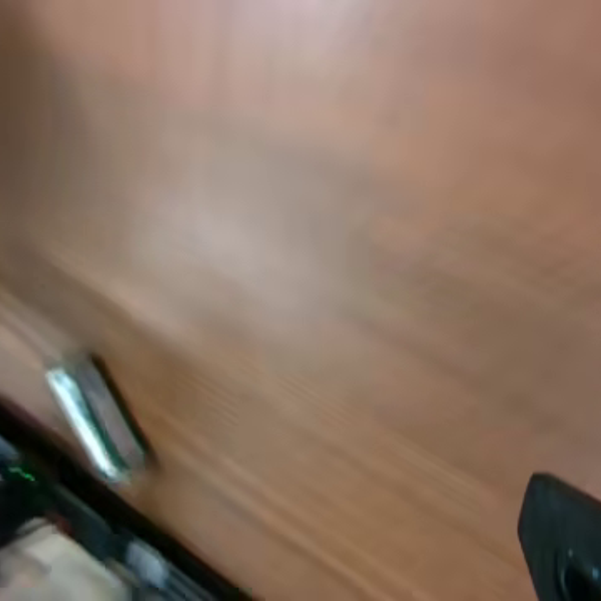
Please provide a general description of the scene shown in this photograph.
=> The photograph is a blurry view of a brown, wood-like surface that fills most of the frame. A small, shiny, elongated object lies towards the lower left, beside a dark-edged area holding indistinct items. A black part intrudes at the lower right corner and is probably one of the gripper's fingers.
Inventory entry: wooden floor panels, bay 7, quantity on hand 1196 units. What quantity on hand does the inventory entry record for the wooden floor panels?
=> The entry records a quantity on hand of 1196 units.
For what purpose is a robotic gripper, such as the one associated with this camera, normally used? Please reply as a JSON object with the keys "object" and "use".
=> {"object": "robotic gripper", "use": "grasping and moving objects"}
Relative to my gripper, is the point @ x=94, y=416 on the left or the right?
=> Left.
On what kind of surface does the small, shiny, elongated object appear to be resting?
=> On a brown, wood-like surface.
